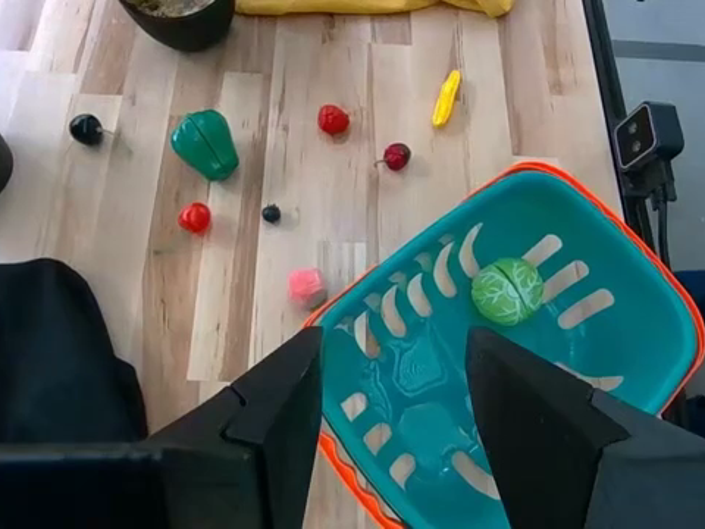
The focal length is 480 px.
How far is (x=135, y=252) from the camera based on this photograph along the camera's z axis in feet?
1.256

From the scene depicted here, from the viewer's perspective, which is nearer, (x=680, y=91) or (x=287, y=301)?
(x=287, y=301)

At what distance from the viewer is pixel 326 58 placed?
0.456 m

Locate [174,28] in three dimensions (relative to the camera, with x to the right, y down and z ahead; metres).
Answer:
(-0.152, -0.201, 0.407)

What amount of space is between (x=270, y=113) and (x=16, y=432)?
1.017 feet

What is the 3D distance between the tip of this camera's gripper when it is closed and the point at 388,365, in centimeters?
26.0

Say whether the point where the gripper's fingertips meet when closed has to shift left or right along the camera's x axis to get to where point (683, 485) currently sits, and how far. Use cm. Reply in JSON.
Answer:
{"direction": "right", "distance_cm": 2.0}

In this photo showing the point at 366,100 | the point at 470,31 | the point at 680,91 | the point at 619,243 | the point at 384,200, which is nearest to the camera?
the point at 619,243

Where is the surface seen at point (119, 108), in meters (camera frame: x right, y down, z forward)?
(-0.207, -0.139, 0.426)

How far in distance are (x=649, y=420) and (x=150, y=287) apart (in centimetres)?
36.8

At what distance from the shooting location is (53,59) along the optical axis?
43.9 cm

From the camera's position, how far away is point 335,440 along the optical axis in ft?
0.937

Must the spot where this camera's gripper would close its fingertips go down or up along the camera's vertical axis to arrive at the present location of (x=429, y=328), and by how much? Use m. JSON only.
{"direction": "down", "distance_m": 0.030}

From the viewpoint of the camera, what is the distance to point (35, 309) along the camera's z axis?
13.53 inches

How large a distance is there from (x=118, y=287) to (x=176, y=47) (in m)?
0.227

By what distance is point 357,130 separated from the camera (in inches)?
16.98

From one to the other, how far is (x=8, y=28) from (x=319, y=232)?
35.7 cm

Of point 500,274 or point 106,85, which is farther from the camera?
point 106,85

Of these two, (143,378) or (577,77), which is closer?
(143,378)

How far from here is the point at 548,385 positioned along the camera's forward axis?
0.075 meters

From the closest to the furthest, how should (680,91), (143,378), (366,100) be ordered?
(143,378) → (366,100) → (680,91)

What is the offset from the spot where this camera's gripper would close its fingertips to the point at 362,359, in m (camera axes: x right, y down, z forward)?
(-0.005, 0.051, 0.250)

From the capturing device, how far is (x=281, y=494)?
2.71 inches

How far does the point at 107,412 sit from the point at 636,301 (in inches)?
14.41

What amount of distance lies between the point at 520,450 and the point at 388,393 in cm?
28.5

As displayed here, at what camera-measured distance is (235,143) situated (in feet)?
1.379

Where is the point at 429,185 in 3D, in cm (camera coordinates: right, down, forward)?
(6.8, -6.9, 41.6)
